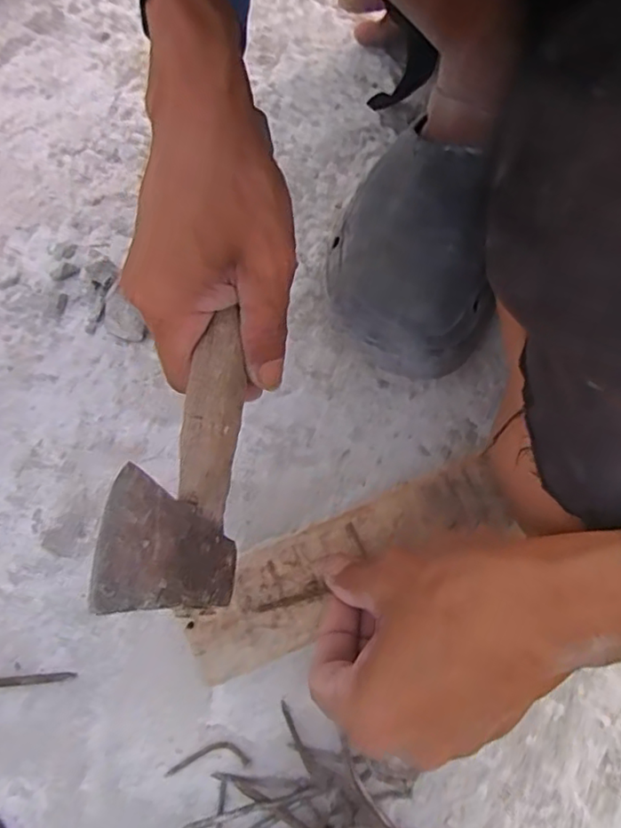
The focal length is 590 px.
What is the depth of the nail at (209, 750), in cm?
29.8
